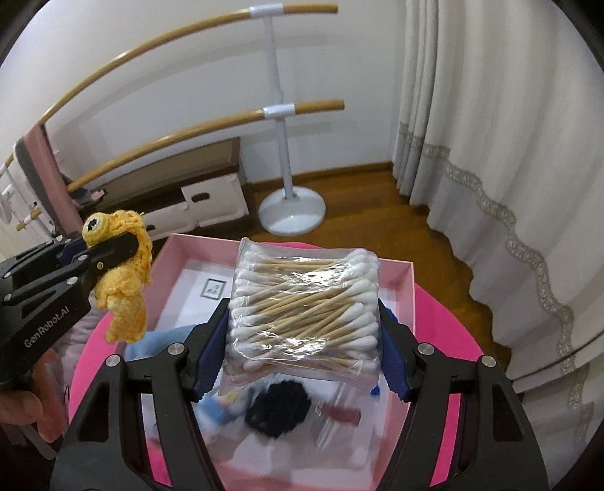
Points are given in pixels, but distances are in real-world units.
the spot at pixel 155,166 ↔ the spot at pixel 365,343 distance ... 126.4 centimeters
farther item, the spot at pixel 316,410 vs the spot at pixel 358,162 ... The spot at pixel 358,162
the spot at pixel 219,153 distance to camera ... 96.2 centimeters
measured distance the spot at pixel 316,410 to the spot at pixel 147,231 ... 120.6 centimeters
